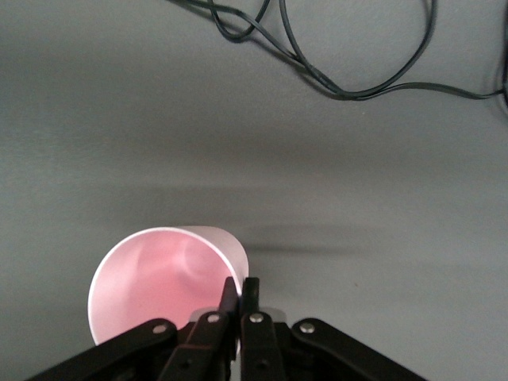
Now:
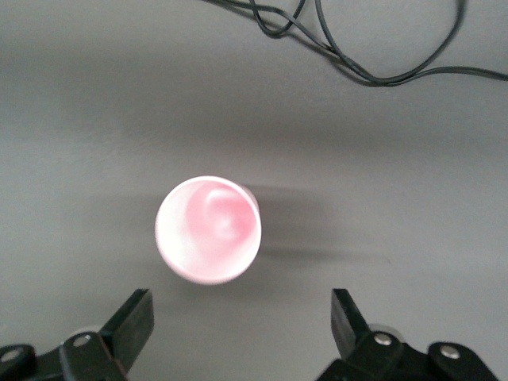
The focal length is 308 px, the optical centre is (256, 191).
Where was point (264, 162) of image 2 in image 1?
[223, 180]
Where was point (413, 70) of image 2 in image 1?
[382, 84]
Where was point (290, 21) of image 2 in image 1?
[252, 25]
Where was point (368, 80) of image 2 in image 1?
[336, 93]
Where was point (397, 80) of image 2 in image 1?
[366, 94]
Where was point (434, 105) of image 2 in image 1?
[403, 122]
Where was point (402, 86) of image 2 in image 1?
[370, 100]
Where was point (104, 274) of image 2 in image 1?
[36, 308]
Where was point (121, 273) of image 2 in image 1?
[57, 306]
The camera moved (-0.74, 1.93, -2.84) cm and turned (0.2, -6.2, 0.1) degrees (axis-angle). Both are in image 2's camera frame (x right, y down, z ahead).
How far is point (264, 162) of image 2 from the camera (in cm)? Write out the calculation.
In image 1: (223, 180)
Lens distortion: small
With the camera's turn undone = (223, 180) rotated by (-0.2, 6.2, -0.1) degrees = (256, 181)
Disparity in y = 181 − 162 = 19 px
Pixels from centre = 181 − 191 = -10 px
Depth = (focal length × move down − pixels from centre × move ahead) / disparity = (308 × 1.93 − (-10) × (-2.84)) / 19 = (594.44 − 28.4) / 19 = 566.04 / 19 = 29.8 cm
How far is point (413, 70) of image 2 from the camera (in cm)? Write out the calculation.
In image 1: (382, 84)
Lens distortion: small
With the camera's turn undone = (382, 84) rotated by (-0.2, 6.2, -0.1) degrees = (422, 79)
Disparity in x = 422 − 413 = 9 px, too small to triangulate
Estimated depth ≈ 27.3 cm
